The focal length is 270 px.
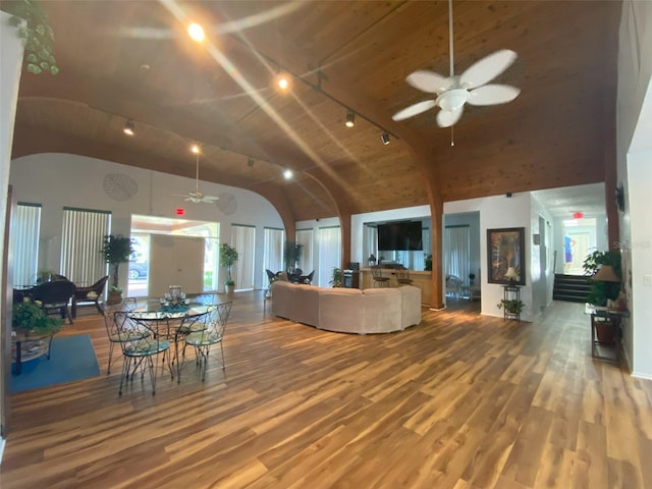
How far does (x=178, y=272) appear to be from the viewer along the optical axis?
368 inches

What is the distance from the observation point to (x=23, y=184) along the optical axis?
652 centimetres

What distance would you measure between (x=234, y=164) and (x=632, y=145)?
27.7 feet

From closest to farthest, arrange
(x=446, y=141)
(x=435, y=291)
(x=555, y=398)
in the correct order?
(x=555, y=398)
(x=446, y=141)
(x=435, y=291)

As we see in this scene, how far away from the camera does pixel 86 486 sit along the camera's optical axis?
5.51ft

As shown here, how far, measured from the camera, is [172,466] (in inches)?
72.6

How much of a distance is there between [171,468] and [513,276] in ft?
22.9

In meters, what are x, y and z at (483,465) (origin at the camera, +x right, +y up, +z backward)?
(1.08, -1.52, -1.88)

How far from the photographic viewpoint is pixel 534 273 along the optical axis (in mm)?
6367

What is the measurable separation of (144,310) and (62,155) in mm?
6431

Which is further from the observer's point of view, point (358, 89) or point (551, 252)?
point (551, 252)

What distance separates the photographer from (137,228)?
917 cm

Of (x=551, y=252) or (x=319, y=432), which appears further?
(x=551, y=252)

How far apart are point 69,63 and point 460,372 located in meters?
6.53

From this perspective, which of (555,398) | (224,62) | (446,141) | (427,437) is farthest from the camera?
(446,141)

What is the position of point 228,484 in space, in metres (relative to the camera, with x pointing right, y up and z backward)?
(-0.61, -1.49, -1.70)

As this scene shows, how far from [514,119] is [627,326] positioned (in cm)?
375

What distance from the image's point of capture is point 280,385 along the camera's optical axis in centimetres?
301

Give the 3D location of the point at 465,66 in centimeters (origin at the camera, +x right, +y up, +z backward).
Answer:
(201, 257, -394)

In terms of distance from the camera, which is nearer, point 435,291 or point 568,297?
point 435,291

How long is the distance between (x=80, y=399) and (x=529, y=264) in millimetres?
7788

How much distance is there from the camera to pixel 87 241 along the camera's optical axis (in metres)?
7.38

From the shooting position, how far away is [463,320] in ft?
20.0
